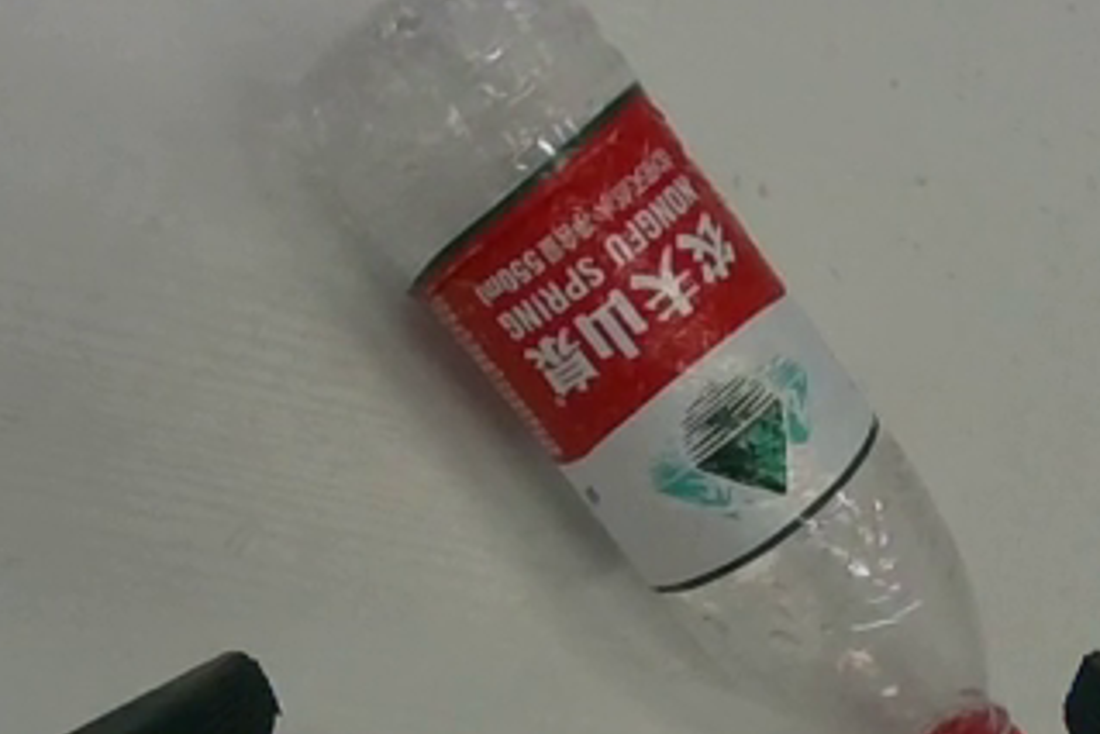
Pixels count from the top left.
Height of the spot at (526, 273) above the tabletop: 0.05 m
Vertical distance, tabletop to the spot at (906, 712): 0.04 m
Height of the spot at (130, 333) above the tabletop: 0.00 m
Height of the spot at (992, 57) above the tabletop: 0.00 m
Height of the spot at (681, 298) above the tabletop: 0.06 m
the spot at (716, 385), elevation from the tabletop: 0.06 m
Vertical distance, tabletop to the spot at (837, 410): 0.06 m
